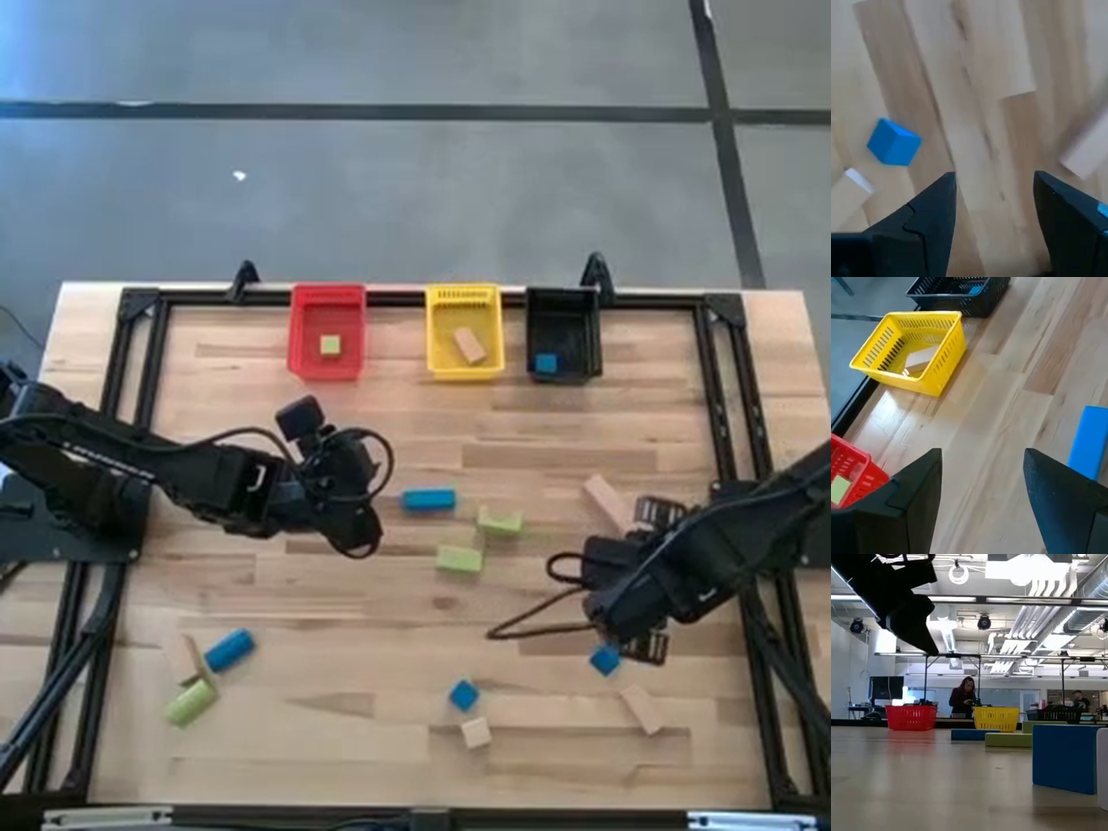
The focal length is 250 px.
how far do I still have to push forward to be even with the blue bar at pixel (1090, 440) 10.2 cm.
Should the TCP slide left or right to align with the blue bar at pixel (1090, 440)? Right.
